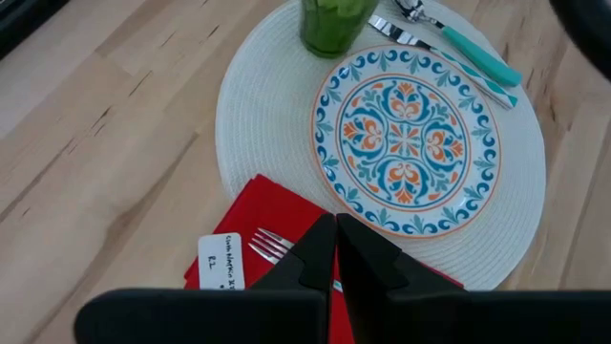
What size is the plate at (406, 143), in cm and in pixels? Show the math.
Actual span: about 20.2 cm
Edges: (336, 68), (476, 215)
Apparent span = sqrt((476 - 336)^2 + (215 - 68)^2) = 203 px
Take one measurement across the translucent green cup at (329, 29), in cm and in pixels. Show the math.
Actual span: about 6.1 cm
Edges: (301, 29), (362, 29)
Apparent span = 362 - 301 = 61 px
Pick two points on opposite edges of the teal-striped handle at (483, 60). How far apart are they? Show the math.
Actual span: about 10.5 cm
Edges: (443, 33), (518, 84)
Apparent span = sqrt((518 - 443)^2 + (84 - 33)^2) = 91 px
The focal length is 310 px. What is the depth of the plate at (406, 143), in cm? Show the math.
Distance from the camera = focal length * actual span / apparent span = 310 * 20.2 / 203 = 30.8 cm
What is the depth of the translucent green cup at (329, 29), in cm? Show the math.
Distance from the camera = focal length * actual span / apparent span = 310 * 6.1 / 61 = 31.0 cm
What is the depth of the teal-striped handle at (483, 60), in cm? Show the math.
Distance from the camera = focal length * actual span / apparent span = 310 * 10.5 / 91 = 35.8 cm
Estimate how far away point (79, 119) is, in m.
0.276
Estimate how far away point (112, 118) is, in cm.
28.1
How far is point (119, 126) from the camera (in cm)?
28.1
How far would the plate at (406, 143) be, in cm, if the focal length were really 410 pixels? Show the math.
Distance from the camera = focal length * actual span / apparent span = 410 * 20.2 / 203 = 40.8 cm
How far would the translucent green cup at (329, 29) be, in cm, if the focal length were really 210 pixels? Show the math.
Distance from the camera = focal length * actual span / apparent span = 210 * 6.1 / 61 = 21.0 cm
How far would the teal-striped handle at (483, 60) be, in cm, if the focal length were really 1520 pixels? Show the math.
Distance from the camera = focal length * actual span / apparent span = 1520 * 10.5 / 91 = 175.4 cm
